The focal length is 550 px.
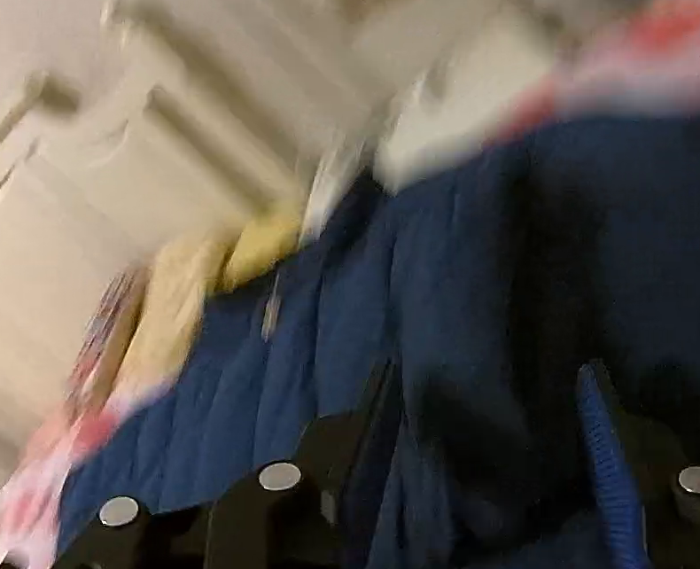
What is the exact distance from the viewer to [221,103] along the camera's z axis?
41.17 inches

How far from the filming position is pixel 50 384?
1.61 metres

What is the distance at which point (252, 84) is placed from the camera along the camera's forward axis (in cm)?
105.4

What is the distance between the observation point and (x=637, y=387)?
0.15 metres

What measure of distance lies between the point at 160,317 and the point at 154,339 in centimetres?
5.5

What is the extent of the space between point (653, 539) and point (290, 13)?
1.07m

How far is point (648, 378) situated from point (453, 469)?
0.220ft

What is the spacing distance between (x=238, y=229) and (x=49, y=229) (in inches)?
20.85

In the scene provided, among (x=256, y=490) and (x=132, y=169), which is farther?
(x=132, y=169)

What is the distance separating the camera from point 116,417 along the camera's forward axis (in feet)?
1.95

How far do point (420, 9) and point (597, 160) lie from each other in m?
0.86

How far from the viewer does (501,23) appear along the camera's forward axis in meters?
0.91

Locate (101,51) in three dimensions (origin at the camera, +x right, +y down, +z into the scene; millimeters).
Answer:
(-560, -468, 1016)

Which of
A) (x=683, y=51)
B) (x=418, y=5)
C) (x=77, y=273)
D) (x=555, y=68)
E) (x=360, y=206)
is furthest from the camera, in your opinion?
(x=77, y=273)

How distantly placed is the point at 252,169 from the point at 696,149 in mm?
998

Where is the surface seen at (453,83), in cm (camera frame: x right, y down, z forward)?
(16.7, -34.2, 88.1)

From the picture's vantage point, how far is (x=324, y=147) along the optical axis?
1.13 meters

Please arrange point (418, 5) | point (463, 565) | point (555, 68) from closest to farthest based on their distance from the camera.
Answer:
point (463, 565) < point (555, 68) < point (418, 5)

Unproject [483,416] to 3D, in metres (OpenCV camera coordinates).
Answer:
(0.038, 0.040, 0.157)

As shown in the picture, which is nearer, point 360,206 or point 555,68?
point 360,206

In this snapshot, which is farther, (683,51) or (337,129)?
(337,129)

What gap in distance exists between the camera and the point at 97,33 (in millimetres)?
992

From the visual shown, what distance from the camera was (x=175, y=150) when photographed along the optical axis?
1101 millimetres
